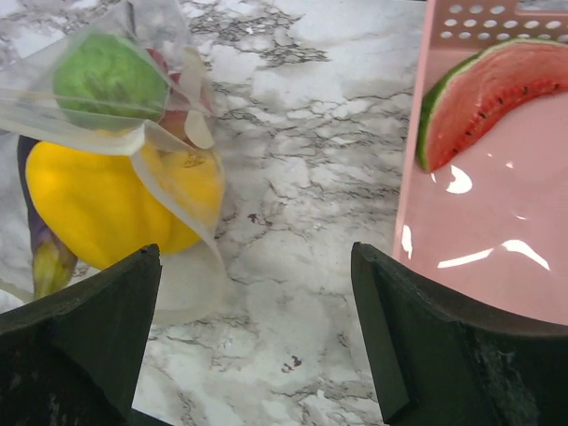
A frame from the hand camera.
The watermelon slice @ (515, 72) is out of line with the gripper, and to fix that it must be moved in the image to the left.
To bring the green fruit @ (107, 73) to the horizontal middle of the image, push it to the right.
